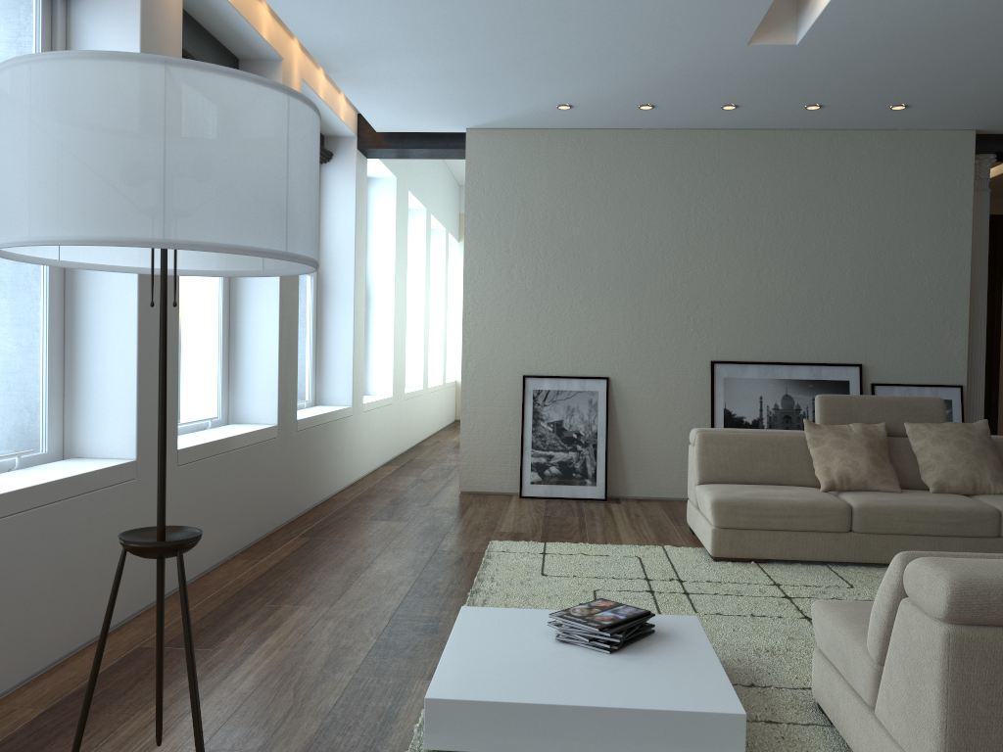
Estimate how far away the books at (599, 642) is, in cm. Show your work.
Endpoints: (555, 636), (652, 633)
True span ≈ 34.1 cm
Apparent span = sqrt((652 - 555)^2 + (636 - 633)^2) = 97 px
Focal length ≈ 870 px
Distance = focal length * true span / apparent span = 870 * 34.1 / 97 = 305.8 cm
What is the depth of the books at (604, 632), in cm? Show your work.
Endpoints: (548, 623), (653, 627)
True span ≈ 36.8 cm
Apparent span = sqrt((653 - 548)^2 + (627 - 623)^2) = 105 px
Distance = focal length * true span / apparent span = 870 * 36.8 / 105 = 304.9 cm
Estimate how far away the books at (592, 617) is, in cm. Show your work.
Endpoints: (552, 613), (630, 615)
True span ≈ 27.5 cm
Apparent span = sqrt((630 - 552)^2 + (615 - 613)^2) = 78 px
Distance = focal length * true span / apparent span = 870 * 27.5 / 78 = 306.7 cm
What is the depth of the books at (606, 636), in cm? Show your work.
Endpoints: (550, 626), (655, 627)
True span ≈ 36.9 cm
Apparent span = sqrt((655 - 550)^2 + (627 - 626)^2) = 105 px
Distance = focal length * true span / apparent span = 870 * 36.9 / 105 = 305.7 cm
